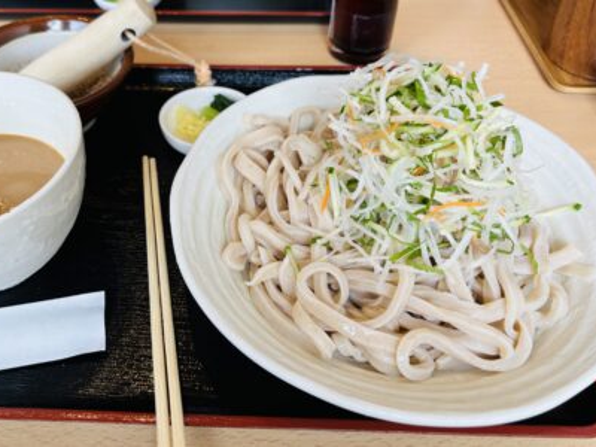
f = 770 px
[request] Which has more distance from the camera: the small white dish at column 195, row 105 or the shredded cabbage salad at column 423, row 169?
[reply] small white dish
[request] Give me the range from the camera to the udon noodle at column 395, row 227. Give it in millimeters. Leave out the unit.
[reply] 413
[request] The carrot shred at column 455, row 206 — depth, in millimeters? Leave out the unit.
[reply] 403
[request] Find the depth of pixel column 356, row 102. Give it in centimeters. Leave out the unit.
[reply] 44.0
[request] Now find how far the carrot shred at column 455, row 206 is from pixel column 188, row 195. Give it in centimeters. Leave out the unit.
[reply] 14.5
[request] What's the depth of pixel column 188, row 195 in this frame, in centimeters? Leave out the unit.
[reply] 43.8
